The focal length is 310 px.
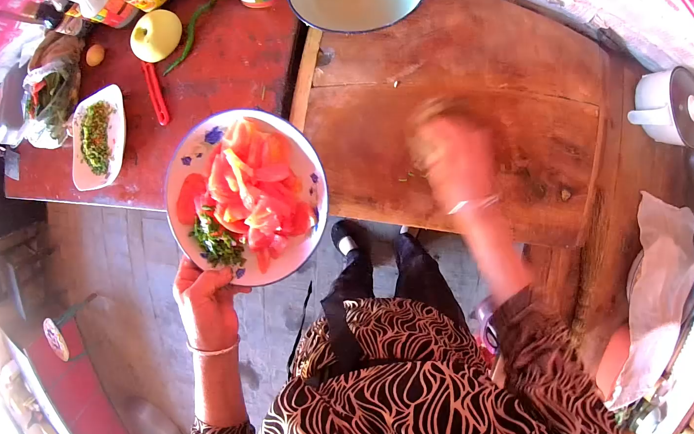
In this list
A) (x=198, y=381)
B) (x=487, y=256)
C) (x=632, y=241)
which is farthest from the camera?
(x=632, y=241)

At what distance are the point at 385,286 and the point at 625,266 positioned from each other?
35.48 inches

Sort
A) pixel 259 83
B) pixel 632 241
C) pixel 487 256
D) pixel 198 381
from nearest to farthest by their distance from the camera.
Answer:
pixel 198 381 < pixel 487 256 < pixel 259 83 < pixel 632 241

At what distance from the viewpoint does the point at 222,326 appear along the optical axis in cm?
28.9

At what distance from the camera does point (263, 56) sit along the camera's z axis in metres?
0.390

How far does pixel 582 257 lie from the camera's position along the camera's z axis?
46.4 cm

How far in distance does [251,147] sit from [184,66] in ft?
0.877

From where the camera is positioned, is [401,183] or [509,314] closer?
[509,314]

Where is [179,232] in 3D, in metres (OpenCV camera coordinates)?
(-0.192, 0.013, 0.309)

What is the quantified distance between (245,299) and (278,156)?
123.6 centimetres

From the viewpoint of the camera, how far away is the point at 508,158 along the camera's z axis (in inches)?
15.67

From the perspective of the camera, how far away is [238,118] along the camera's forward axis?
0.283 meters

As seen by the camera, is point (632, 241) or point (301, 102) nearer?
point (301, 102)

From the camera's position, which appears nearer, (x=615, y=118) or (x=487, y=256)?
(x=487, y=256)

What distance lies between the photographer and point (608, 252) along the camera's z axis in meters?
0.470

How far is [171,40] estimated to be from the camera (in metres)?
0.378

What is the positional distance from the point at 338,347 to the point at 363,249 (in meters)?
0.790

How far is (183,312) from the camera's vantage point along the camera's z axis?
0.915 ft

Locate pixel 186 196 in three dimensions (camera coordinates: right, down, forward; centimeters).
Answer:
(-18.4, -2.6, 31.2)

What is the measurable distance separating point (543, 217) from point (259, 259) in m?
0.416

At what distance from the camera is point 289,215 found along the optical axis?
293 mm

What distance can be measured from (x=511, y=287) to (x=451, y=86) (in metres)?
0.288

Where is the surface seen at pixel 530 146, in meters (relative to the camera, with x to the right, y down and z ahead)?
(0.274, -0.113, 0.392)
